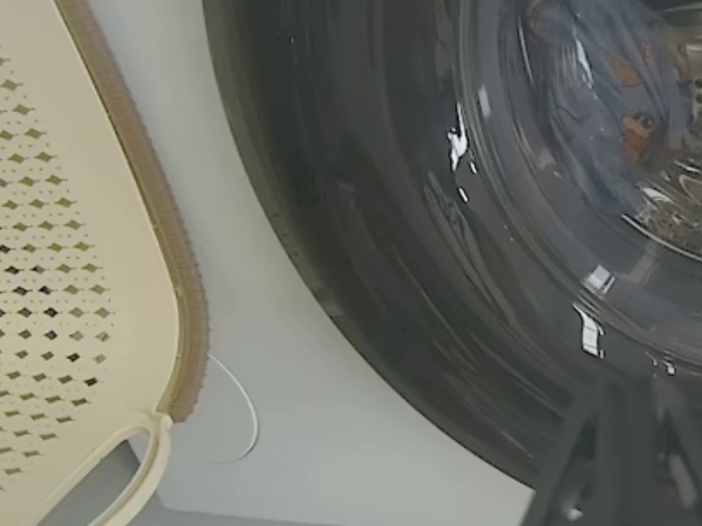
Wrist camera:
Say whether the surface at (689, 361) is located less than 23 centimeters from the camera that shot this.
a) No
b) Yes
a) No
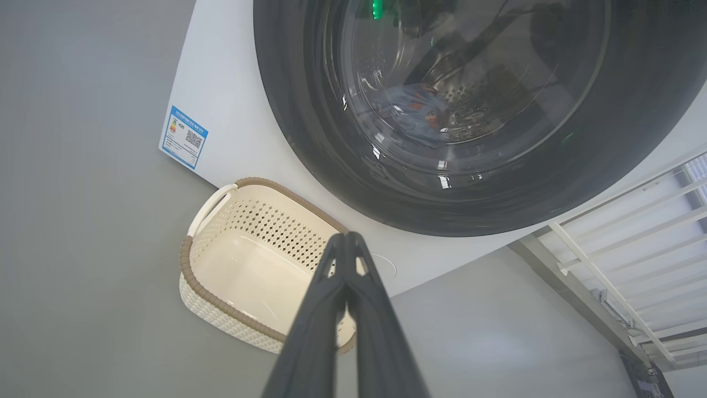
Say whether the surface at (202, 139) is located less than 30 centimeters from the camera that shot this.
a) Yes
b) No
b) No
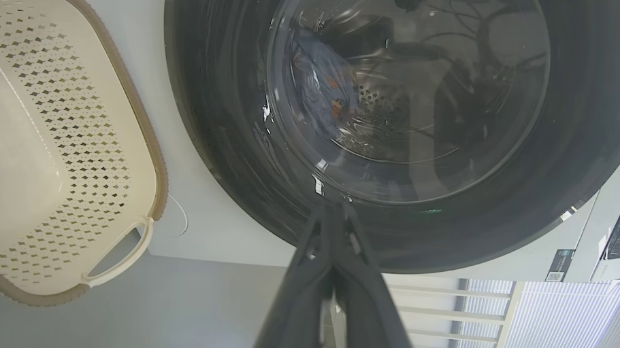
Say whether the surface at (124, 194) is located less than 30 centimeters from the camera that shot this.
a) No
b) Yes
a) No
